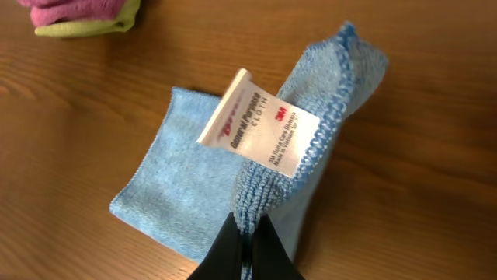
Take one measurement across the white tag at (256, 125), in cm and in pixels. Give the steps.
Actual size ~ 3.4 cm
Opposite edges: (219, 104), (304, 154)
Size in the image = sqrt((304 - 219)**2 + (154 - 104)**2) = 99 px
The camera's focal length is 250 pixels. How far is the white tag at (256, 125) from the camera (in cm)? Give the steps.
Depth = focal length * actual size / size in the image = 250 * 3.4 / 99 = 8.6 cm
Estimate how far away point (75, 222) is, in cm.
26.0
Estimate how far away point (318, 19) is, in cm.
26.1
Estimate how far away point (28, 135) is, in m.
0.322
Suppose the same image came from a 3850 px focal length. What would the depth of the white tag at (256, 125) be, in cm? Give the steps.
Depth = focal length * actual size / size in the image = 3850 * 3.4 / 99 = 132.2 cm
